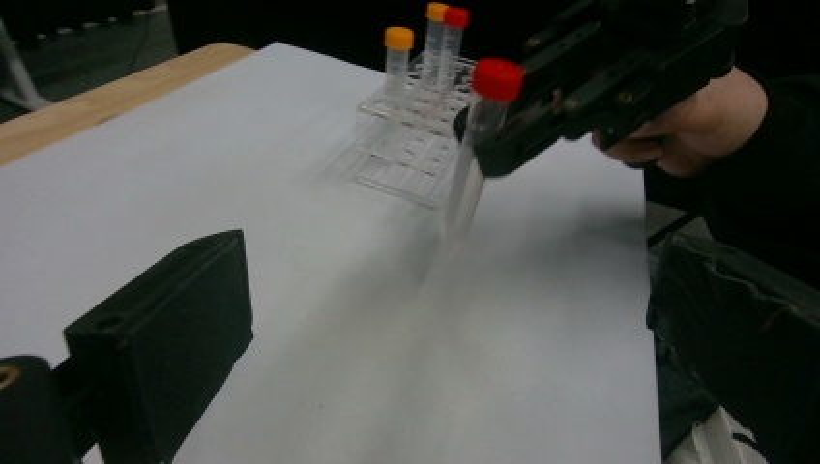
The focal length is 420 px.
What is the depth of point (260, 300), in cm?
26.8
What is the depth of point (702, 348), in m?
0.075
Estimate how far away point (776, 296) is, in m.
0.063
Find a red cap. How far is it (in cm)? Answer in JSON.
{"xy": [499, 72], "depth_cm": 18.0}
